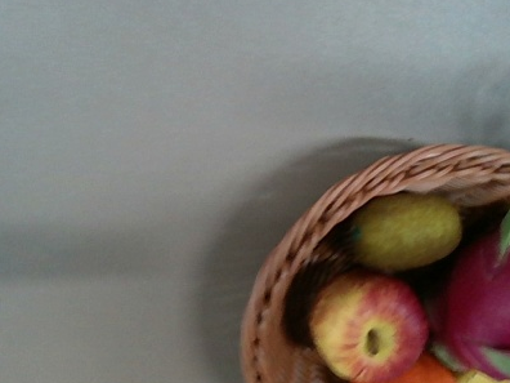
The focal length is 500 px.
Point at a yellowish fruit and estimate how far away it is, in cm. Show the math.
Pixel: (405, 230)
Opposite edges: (353, 241), (460, 220)
Size in the image = √((460 - 353)² + (241 - 220)²) = 109 px
Physical size ≈ 6.4 cm
Distance = focal length · physical size / size in the image = 500 · 6.4 / 109 = 29.4 cm
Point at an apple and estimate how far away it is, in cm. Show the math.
Pixel: (367, 317)
Opposite edges: (343, 275), (393, 376)
Size in the image = √((393 - 343)² + (376 - 275)²) = 113 px
Physical size ≈ 7.0 cm
Distance = focal length · physical size / size in the image = 500 · 7.0 / 113 = 31.0 cm
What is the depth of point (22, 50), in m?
0.273
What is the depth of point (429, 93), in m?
0.326
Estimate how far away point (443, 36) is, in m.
0.313
